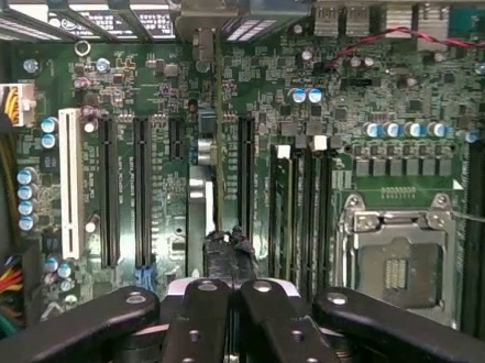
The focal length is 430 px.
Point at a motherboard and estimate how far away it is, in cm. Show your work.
Location: (154, 147)
Edges: (18, 159), (469, 168)
Size in the image = sqrt((469 - 18)^2 + (168 - 159)^2) = 451 px
Physical size: about 27.5 cm
Depth = focal length * physical size / size in the image = 430 * 27.5 / 451 = 26.2 cm
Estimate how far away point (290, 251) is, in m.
0.265
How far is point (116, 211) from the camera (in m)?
0.259
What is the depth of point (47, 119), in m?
0.248
